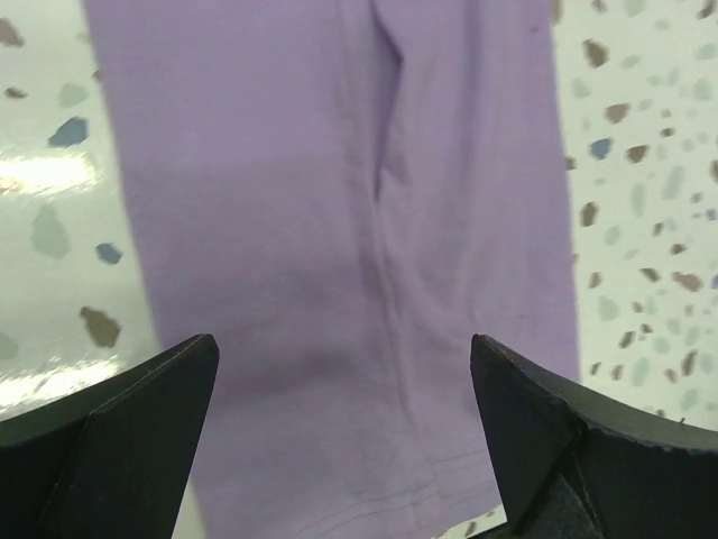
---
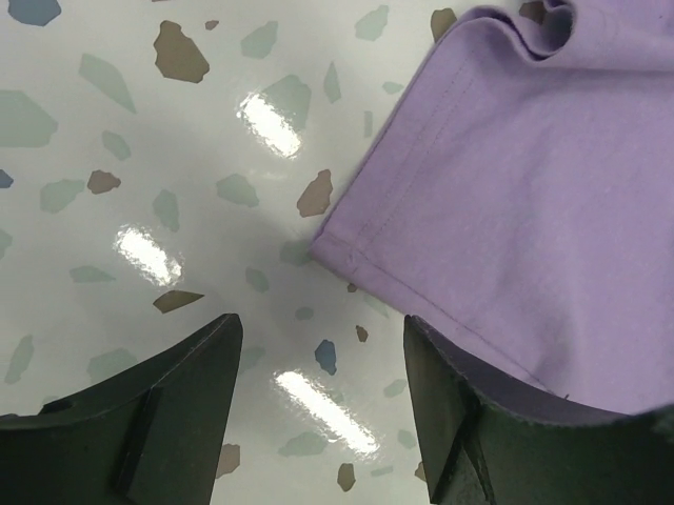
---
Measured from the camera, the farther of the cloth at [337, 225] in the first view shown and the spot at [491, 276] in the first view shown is the spot at [491, 276] in the first view shown.
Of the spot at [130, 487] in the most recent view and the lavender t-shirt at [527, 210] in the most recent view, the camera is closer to the spot at [130, 487] in the most recent view.
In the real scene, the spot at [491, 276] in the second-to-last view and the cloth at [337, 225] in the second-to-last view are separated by 95 millimetres, point to point.
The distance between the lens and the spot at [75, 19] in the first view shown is 170 millimetres.
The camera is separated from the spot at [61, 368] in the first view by 176 millimetres.
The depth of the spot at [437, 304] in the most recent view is 181 millimetres.
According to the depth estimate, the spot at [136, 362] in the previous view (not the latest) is 186 millimetres from the camera.
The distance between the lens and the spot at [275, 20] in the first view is 196 millimetres.
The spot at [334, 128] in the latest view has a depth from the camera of 163 millimetres.
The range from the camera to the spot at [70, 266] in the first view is 175 millimetres.
